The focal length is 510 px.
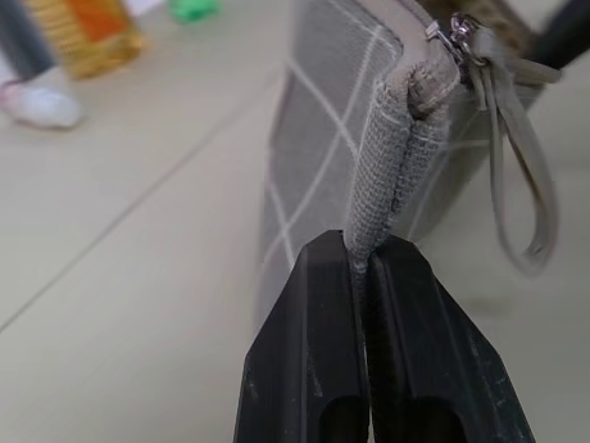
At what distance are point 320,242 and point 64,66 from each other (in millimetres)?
547

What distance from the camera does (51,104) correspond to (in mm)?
434

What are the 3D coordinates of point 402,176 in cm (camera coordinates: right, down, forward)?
(1.6, -0.7, 7.8)

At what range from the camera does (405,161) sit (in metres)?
0.077

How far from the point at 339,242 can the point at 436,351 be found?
0.025 m

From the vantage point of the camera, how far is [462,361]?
6.4cm

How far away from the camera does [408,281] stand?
7.3 centimetres

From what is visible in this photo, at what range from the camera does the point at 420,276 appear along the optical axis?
0.242ft

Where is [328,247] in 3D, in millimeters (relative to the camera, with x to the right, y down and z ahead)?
(5, 4, 81)

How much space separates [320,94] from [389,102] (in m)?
0.086

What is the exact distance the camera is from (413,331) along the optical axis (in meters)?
0.066

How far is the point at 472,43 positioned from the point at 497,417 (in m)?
0.061

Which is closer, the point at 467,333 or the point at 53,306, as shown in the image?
the point at 467,333

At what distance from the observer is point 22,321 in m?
0.273

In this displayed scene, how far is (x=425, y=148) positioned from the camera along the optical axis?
76mm

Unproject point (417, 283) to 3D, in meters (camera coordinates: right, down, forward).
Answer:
(0.018, 0.009, 0.072)

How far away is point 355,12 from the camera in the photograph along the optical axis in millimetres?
127
